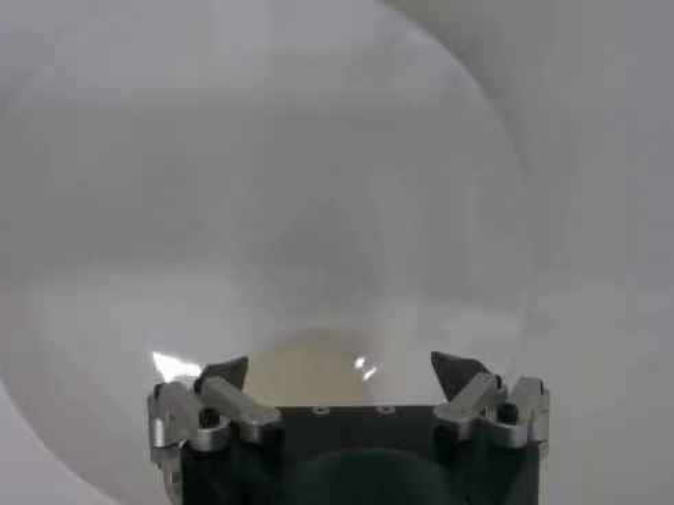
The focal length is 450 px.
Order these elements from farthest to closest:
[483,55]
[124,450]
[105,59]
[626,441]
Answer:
[626,441] > [483,55] > [124,450] > [105,59]

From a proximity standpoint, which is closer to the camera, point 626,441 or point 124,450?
point 124,450

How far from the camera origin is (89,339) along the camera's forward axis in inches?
10.07

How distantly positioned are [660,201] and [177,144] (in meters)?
0.318

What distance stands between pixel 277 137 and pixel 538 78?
17.4 centimetres

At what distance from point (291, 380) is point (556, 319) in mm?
182

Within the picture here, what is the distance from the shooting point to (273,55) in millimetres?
256

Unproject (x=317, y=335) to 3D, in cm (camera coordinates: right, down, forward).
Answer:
(-1.2, 5.1, 27.9)

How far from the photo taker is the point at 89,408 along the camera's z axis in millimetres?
254

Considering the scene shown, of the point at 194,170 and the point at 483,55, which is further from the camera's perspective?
the point at 483,55

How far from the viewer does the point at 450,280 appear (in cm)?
28.6

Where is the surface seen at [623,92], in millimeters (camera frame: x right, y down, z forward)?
(191, -106, 306)

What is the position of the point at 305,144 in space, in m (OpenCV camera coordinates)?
(-0.019, -0.064, 0.269)

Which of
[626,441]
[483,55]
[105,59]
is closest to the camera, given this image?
[105,59]

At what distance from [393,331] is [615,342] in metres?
0.161

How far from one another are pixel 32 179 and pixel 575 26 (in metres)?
0.343

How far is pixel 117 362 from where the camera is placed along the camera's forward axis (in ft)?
0.851

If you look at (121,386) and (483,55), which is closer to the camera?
(121,386)

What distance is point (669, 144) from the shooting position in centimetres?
31.3

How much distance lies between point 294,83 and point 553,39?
0.569ft

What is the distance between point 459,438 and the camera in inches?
5.92

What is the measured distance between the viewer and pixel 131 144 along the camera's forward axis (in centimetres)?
24.8

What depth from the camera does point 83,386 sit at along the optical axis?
0.833ft
